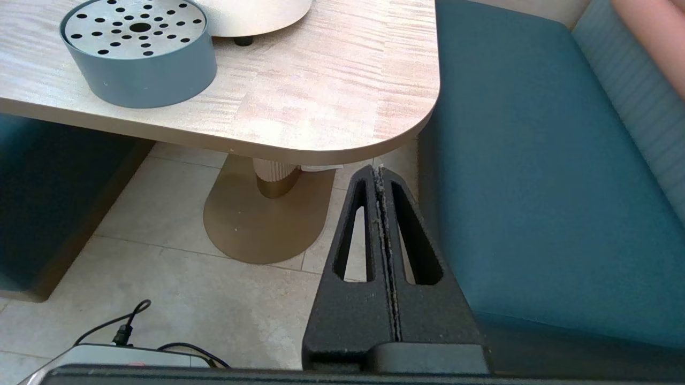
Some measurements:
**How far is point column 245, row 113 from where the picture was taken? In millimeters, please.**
around 326 mm

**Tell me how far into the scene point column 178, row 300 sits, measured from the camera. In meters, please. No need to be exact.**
around 0.92 m

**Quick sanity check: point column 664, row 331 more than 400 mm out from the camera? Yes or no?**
yes

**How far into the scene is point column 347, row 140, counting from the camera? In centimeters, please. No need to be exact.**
around 32 cm

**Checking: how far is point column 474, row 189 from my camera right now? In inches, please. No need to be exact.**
around 27 in

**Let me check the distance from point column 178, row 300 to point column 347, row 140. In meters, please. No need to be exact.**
around 0.82 m

